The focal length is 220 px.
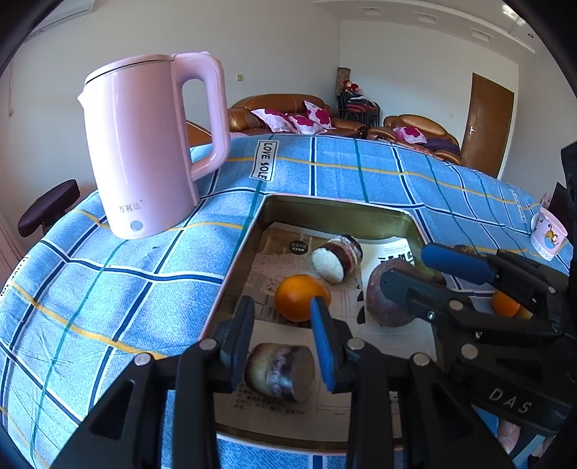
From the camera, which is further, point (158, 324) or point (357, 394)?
point (158, 324)

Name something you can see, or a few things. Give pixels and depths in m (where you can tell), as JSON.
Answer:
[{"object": "small printed cup", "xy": [548, 235]}, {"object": "gold tin", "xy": [339, 204], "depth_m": 0.209}, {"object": "pink kettle", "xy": [152, 144], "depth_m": 0.193}]

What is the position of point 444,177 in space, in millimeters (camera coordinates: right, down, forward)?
(316, -135, 327)

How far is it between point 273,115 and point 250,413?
237.4cm

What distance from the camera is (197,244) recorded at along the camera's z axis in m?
0.218

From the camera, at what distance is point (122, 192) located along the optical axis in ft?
0.653

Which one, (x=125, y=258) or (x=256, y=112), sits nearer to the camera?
(x=125, y=258)

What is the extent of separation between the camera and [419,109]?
279.0 centimetres

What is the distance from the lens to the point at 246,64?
1.975 metres

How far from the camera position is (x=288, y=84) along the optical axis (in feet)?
8.538

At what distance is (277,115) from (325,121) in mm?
956

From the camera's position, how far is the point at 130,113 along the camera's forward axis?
6.22 inches

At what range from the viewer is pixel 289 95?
2.482 meters

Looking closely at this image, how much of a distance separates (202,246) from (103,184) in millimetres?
153

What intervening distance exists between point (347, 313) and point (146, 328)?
0.520 ft

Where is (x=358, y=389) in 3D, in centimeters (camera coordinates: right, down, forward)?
(2.5, 4.6, 5.7)

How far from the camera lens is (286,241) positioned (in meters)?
0.223

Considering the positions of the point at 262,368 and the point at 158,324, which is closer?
the point at 262,368
